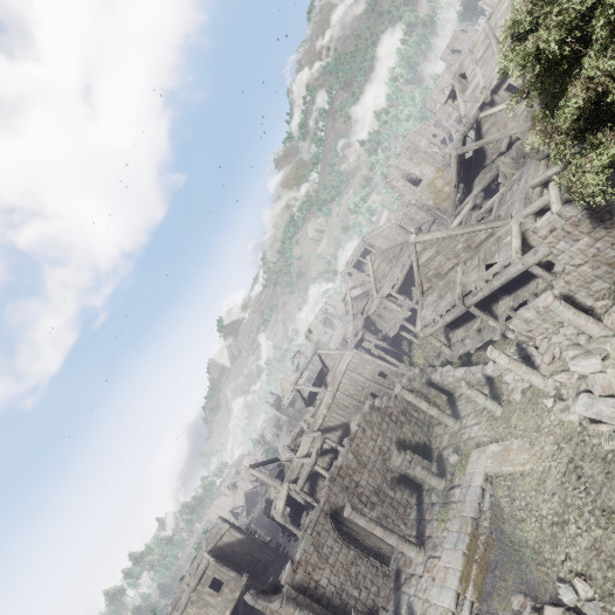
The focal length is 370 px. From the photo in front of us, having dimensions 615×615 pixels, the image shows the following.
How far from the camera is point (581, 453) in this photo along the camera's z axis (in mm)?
12117

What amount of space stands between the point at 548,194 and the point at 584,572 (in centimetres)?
1381

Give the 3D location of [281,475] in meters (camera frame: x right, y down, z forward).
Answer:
(-2.42, 15.69, 34.79)

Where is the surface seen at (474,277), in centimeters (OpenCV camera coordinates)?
(890, -158, 2010)

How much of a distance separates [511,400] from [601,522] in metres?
7.37

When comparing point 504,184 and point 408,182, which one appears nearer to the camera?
point 504,184

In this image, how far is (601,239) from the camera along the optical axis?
1269 cm

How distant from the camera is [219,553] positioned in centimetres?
2878

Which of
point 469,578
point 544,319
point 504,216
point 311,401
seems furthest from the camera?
point 311,401

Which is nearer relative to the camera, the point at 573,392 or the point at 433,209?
the point at 573,392

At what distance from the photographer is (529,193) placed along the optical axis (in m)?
18.8

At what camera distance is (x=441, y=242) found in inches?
838

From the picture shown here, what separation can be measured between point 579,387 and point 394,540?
1046cm

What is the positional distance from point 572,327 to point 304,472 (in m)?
22.1

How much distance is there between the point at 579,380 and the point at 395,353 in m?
30.7

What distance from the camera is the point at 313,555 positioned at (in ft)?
60.1

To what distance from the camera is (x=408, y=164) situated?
5008 cm

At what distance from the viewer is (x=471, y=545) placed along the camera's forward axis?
1475 cm

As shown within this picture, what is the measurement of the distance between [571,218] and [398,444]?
48.2ft

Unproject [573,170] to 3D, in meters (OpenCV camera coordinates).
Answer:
(7.48, -3.86, 10.66)

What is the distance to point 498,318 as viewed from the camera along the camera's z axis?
20982 millimetres

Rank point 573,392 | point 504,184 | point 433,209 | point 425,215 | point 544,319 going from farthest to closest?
point 425,215
point 433,209
point 504,184
point 544,319
point 573,392
